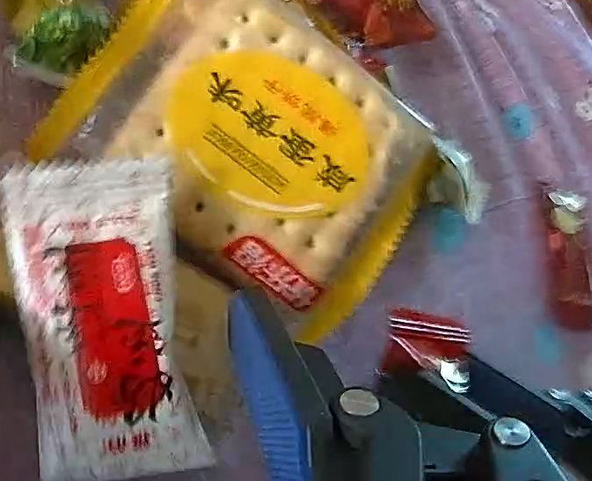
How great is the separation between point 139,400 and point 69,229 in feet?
0.132

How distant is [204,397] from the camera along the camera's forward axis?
132 millimetres

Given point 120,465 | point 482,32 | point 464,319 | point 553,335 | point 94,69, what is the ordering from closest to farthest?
point 120,465
point 94,69
point 464,319
point 553,335
point 482,32

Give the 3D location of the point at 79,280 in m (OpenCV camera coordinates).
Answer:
(-0.045, 0.009, 0.108)

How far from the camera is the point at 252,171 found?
0.449ft

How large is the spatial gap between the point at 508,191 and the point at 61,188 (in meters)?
0.221

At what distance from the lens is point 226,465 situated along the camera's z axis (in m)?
0.131

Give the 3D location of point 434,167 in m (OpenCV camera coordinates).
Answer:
(0.048, -0.023, 0.182)

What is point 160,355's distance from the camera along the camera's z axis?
0.112 meters

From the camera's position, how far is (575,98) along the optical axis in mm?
378

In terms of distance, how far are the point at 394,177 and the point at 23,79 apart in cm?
11.4

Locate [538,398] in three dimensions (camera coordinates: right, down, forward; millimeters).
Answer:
(82, 52, 159)

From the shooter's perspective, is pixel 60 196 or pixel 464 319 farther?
pixel 464 319

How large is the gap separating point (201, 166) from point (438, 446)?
0.283 ft

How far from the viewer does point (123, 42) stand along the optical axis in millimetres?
130

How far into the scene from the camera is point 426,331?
16.1cm

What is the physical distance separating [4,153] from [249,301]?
0.258 ft

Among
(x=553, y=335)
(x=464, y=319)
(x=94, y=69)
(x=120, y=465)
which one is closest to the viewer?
(x=120, y=465)

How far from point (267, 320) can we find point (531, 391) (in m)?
0.104

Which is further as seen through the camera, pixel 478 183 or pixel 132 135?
pixel 478 183

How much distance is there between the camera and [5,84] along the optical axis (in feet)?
0.455

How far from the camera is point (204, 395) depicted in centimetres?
13.2

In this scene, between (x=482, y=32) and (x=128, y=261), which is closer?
(x=128, y=261)
